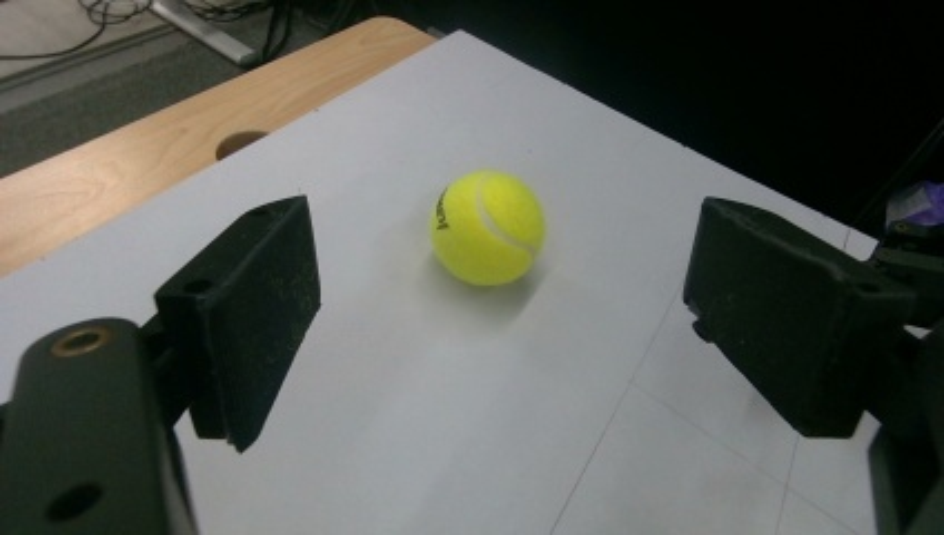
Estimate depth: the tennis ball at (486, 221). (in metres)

It's roughly 0.255 metres from the lens.

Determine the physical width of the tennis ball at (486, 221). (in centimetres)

6.3 centimetres or so.

